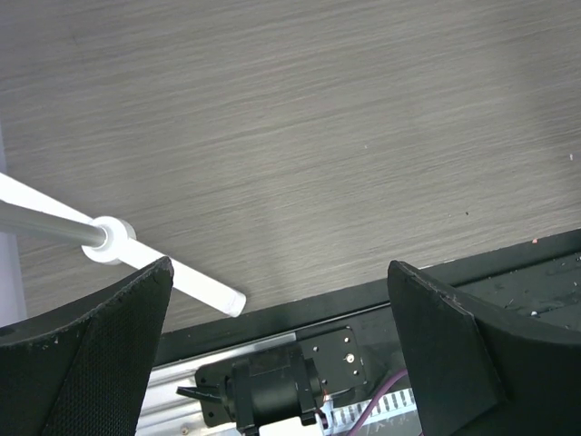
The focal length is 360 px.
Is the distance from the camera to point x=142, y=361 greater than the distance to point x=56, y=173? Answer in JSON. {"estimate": false}
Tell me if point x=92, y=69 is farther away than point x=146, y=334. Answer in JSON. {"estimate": true}
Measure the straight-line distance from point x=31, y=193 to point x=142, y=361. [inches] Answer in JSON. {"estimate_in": 17.2}
